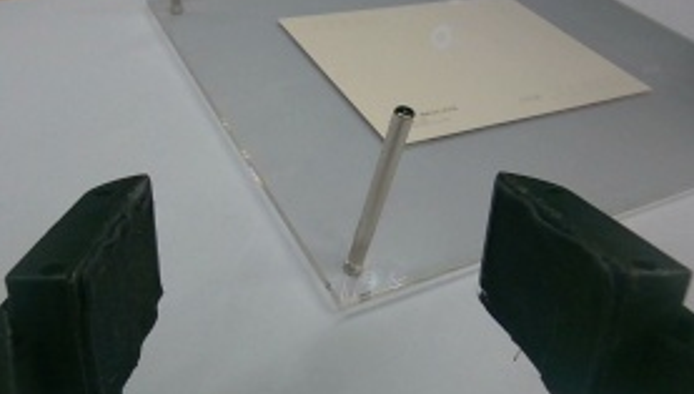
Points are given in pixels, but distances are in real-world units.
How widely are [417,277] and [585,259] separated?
0.129m

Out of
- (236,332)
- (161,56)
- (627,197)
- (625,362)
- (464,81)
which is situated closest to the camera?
(625,362)

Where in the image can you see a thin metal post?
(382, 186)

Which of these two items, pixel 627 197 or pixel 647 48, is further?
pixel 647 48

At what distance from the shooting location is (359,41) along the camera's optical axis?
1.138 feet

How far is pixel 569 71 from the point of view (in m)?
0.359

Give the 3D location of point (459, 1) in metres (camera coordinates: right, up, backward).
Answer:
(0.080, 0.142, -0.420)

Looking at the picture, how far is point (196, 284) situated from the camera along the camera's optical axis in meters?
0.185

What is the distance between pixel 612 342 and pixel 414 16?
0.342 meters

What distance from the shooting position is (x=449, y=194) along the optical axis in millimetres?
248

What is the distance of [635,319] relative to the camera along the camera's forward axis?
76 mm

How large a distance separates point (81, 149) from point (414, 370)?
167 millimetres

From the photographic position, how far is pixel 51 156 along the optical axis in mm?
222

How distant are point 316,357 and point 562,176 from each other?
0.162 metres

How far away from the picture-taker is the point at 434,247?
221 mm

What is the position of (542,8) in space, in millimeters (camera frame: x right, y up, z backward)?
(144, 140, -435)

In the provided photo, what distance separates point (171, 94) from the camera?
27.2 cm

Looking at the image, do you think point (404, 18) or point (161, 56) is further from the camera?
point (404, 18)
